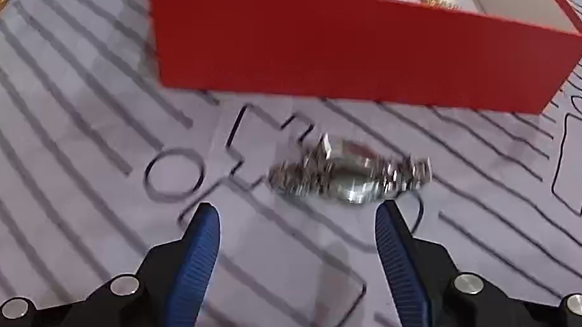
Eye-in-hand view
The gripper's maximum opening is 4 cm. Is the silver watch near <349, 172> too wide to go between the fingers?
Answer: nope
Which way does the silver watch near <349, 172> have to go in the picture to reach the red-rimmed box near <335, 25>? Up or down?
Answer: up
